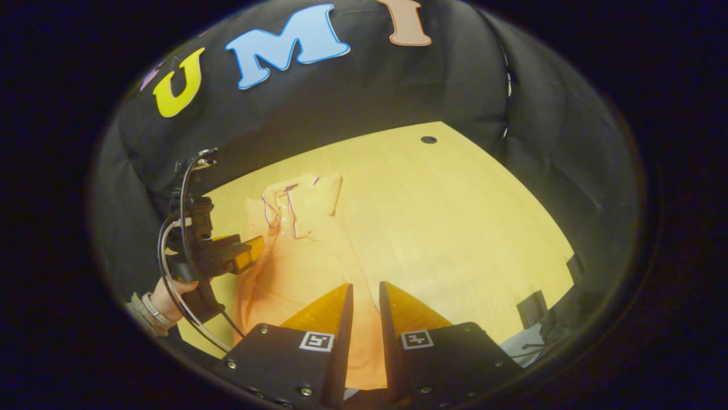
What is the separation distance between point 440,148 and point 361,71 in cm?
37.7

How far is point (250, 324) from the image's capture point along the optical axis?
0.234 metres

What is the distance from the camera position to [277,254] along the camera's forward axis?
1.126ft

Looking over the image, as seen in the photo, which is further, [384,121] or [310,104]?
[384,121]

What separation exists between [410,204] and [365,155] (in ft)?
0.874

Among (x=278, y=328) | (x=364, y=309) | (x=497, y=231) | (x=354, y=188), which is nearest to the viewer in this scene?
(x=278, y=328)

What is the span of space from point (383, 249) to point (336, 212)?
0.150m

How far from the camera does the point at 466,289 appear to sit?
23.0cm

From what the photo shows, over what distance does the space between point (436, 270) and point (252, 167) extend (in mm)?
732

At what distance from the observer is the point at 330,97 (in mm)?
471

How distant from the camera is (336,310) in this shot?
0.333ft

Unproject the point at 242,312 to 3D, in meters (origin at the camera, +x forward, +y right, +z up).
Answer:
(0.251, -0.251, -0.238)

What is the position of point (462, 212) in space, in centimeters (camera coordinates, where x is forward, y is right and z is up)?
(33.1, 19.6, -0.6)

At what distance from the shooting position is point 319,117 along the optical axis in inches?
20.77

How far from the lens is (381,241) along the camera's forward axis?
1.082ft

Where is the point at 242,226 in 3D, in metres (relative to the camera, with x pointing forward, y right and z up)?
(0.421, -0.340, -0.052)

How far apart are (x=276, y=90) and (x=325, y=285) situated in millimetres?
608

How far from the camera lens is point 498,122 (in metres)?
0.483

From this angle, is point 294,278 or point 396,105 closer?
point 294,278

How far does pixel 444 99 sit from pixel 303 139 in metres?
0.567

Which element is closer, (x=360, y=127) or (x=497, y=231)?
(x=497, y=231)

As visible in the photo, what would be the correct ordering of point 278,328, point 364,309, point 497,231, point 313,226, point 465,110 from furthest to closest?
1. point 465,110
2. point 313,226
3. point 497,231
4. point 364,309
5. point 278,328

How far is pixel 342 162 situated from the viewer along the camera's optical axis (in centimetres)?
54.1
